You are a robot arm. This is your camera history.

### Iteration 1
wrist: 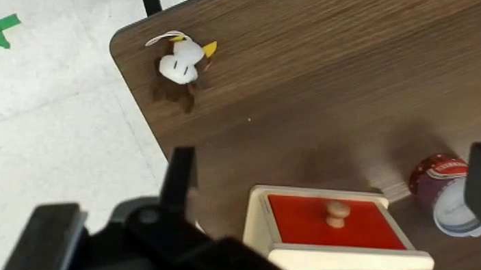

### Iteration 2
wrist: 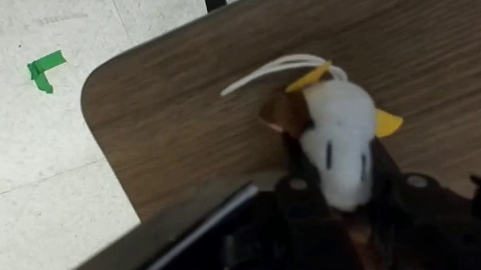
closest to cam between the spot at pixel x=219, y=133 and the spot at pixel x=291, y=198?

The spot at pixel x=291, y=198 is in front.

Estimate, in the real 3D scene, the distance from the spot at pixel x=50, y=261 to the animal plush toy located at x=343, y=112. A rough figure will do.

My estimate is 1.05 m.

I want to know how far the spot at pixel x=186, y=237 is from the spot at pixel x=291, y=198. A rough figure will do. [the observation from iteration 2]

I get 0.03 m.

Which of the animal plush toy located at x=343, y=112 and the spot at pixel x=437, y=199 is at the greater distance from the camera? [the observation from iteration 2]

It would be the animal plush toy located at x=343, y=112.

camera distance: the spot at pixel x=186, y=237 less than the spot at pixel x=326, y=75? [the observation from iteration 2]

yes

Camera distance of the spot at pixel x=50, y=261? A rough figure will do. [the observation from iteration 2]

1.07 m or so.

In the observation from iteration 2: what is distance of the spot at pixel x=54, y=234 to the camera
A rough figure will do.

Close to 1.05 m.

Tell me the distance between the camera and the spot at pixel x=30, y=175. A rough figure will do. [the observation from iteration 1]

Its depth is about 1.30 m.

